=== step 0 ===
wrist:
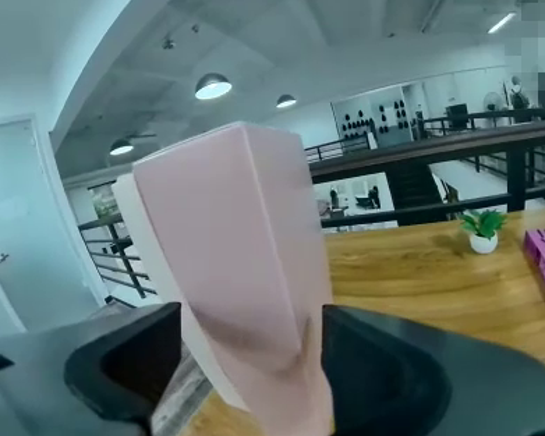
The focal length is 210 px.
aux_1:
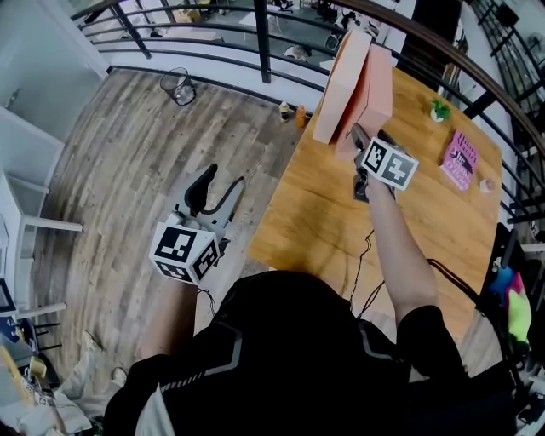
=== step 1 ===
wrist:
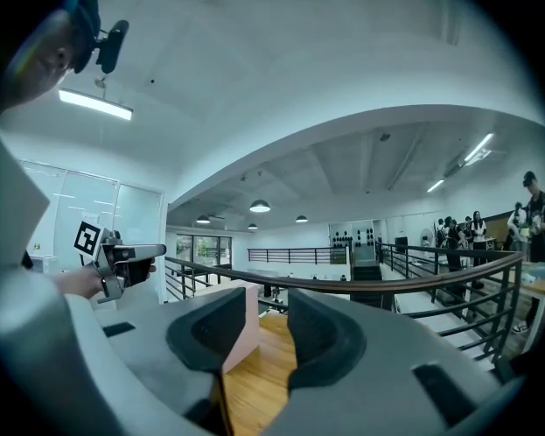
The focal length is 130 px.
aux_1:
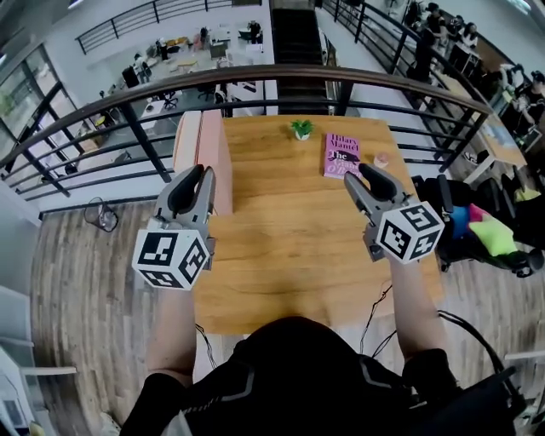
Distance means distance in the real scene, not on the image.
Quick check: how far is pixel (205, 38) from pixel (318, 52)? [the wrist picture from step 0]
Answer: 3.43 m.
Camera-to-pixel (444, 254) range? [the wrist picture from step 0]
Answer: 0.42 m.
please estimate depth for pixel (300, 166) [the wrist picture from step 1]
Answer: 3.89 m.
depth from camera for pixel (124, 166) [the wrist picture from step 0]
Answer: 4.60 m.
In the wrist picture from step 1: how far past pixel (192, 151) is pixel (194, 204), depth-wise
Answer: 3.13 m.
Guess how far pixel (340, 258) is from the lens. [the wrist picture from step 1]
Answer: 5.94 m.
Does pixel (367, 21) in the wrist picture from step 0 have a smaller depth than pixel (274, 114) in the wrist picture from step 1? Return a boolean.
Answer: False
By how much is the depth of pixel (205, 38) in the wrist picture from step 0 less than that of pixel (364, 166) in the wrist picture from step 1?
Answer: 0.87 m.
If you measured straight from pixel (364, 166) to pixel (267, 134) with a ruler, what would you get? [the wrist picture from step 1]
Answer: 4.05 m.
